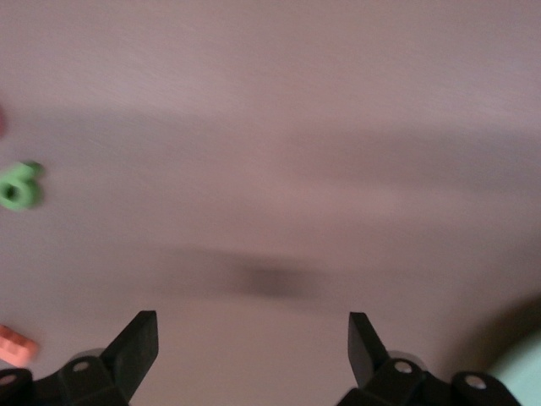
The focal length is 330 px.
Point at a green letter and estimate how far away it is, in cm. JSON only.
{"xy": [18, 187], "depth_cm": 20.7}
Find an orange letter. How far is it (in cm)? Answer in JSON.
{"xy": [17, 343], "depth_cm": 24.1}
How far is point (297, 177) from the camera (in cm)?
19.4
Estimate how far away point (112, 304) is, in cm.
22.9
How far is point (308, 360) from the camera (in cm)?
22.5
